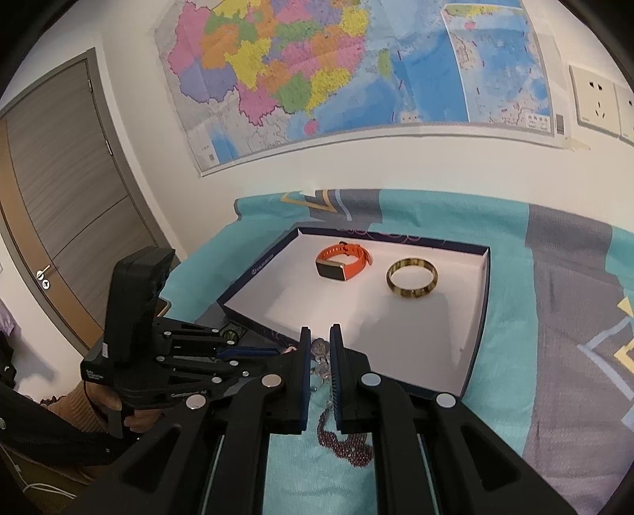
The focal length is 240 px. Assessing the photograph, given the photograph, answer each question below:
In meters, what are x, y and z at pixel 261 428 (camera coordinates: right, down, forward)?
(-0.015, 0.042, 0.055)

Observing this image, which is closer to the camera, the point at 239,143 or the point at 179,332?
the point at 179,332

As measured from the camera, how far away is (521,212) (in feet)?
0.831

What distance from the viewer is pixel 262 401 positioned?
0.214ft

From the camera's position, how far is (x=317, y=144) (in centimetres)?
41.5

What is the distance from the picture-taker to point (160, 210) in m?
1.205

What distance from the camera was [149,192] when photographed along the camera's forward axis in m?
1.124

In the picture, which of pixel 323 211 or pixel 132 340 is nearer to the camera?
pixel 132 340

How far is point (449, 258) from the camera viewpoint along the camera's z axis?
26.9 centimetres

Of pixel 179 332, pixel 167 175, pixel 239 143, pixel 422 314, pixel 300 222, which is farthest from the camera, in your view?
pixel 167 175

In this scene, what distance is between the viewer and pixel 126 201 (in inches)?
40.60

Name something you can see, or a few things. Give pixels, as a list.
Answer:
- orange smartwatch [340,261]
- clear crystal bead bracelet [320,350]
- shallow dark-rimmed tray [481,300]
- yellow-brown bangle [412,279]
- purple bead bracelet [349,443]

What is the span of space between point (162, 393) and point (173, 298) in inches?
13.23

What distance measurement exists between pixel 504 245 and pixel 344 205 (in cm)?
29.4

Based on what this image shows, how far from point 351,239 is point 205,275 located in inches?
11.22

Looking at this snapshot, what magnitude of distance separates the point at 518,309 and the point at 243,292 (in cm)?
34.5

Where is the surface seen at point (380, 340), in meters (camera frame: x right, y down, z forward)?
(0.060, 0.065, 0.225)

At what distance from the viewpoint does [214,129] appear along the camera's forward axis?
1.754ft
